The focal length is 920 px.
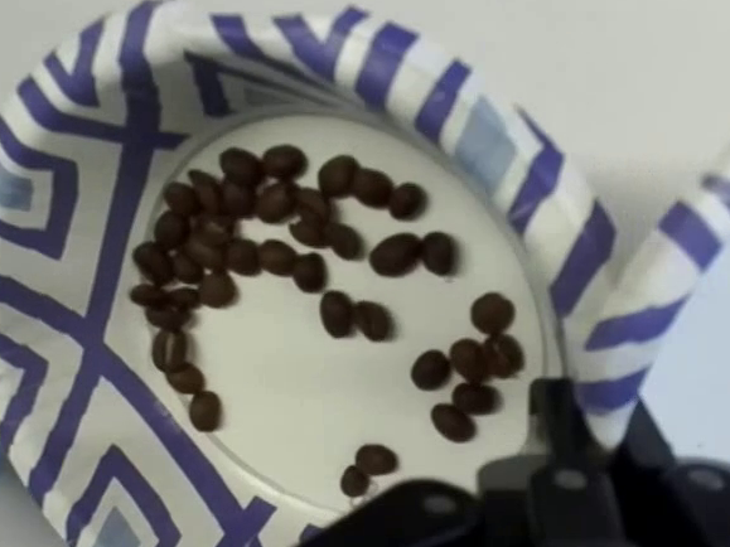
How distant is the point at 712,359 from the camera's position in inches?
7.61

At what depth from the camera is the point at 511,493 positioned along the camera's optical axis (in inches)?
5.11

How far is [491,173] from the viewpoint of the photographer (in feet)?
0.484

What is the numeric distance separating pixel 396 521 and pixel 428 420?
0.102 m

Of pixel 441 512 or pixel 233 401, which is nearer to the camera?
pixel 441 512

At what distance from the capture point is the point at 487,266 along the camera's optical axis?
0.651ft

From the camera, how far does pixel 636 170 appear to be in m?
0.294

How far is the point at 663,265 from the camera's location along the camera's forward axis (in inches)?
5.22

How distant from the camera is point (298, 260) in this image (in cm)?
21.0

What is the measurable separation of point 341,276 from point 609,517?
10.5 centimetres

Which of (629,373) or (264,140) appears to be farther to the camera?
(264,140)

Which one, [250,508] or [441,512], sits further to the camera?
[250,508]

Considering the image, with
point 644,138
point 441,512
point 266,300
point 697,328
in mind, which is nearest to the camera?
point 441,512

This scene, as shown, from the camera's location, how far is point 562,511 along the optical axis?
117 mm

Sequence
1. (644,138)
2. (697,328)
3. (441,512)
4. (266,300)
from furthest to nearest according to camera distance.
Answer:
(644,138) → (266,300) → (697,328) → (441,512)

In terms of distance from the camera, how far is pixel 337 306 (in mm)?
210

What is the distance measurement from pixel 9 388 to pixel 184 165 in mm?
63

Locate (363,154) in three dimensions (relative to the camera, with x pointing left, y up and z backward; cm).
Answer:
(0.0, 2.5, -19.7)

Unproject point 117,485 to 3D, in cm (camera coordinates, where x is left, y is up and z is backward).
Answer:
(5.8, -5.0, -21.8)

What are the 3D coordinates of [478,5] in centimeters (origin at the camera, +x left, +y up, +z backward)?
(-3.4, 8.0, -28.2)

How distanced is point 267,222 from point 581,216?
0.083 meters

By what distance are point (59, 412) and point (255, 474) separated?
4.8 centimetres

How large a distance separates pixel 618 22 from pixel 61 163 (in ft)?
0.556
